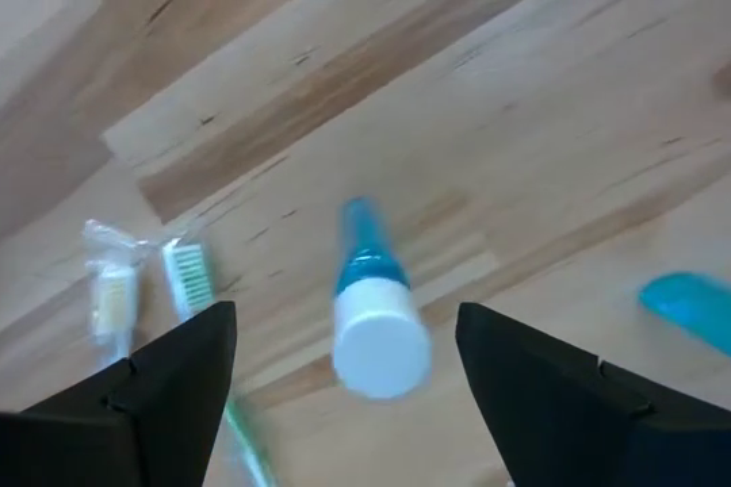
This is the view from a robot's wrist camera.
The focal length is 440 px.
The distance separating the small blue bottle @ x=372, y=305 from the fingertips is 1 centimetre.
